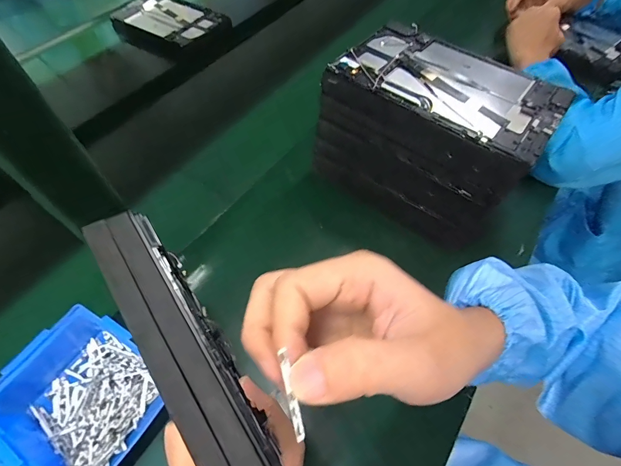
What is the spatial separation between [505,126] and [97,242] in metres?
0.368

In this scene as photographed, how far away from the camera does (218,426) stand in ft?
0.469

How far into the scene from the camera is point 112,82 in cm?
112.6

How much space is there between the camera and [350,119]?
417 millimetres

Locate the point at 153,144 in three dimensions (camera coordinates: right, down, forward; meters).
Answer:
(-0.326, -0.185, 0.710)

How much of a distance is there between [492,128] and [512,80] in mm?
99

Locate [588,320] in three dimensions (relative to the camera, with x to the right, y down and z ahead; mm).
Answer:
(229, 72, 282)

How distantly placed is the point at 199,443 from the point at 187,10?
36.30 inches

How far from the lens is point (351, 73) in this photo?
1.280 ft

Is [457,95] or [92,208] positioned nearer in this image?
[92,208]

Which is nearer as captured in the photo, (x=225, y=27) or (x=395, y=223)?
(x=395, y=223)

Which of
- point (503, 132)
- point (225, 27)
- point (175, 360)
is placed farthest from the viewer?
point (225, 27)

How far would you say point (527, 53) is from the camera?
639 millimetres

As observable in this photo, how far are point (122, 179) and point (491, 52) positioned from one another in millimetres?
800

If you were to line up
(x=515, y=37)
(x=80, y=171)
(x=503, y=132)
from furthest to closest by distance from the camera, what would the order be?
(x=515, y=37) > (x=503, y=132) > (x=80, y=171)

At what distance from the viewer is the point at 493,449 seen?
48.2cm

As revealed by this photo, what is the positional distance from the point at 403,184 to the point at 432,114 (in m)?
0.103

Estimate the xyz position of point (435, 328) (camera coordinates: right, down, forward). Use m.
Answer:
(0.061, 0.046, 0.167)

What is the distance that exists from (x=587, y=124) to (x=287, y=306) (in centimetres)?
57.0

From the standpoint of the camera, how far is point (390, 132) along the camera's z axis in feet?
1.293

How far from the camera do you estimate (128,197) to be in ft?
2.190

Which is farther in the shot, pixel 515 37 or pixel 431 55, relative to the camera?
pixel 515 37

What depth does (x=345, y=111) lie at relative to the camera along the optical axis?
1.358ft
